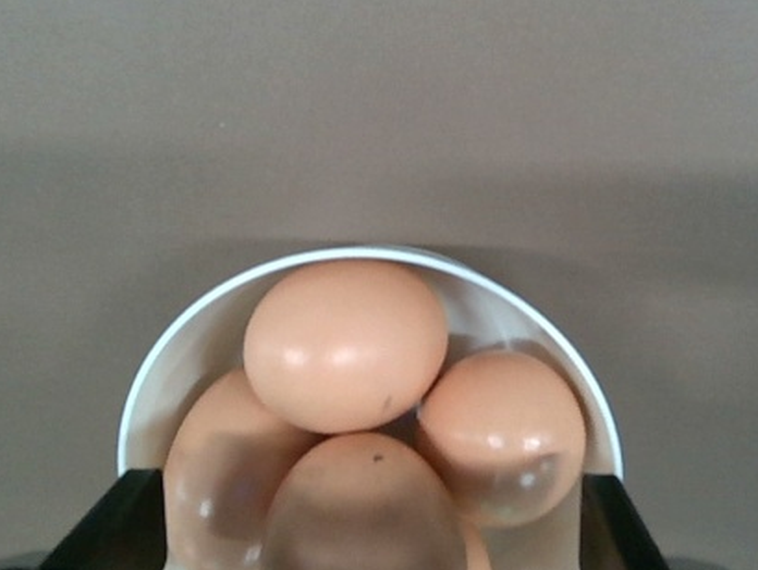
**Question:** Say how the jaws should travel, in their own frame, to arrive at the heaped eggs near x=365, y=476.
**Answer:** Left 0.1 inches; up 0.4 inches; back 0.5 inches

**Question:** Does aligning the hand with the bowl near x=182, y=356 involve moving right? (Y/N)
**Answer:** N

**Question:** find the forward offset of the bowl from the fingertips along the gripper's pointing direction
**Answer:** 0.5 inches

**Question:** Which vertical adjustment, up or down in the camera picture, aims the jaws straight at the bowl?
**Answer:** Up

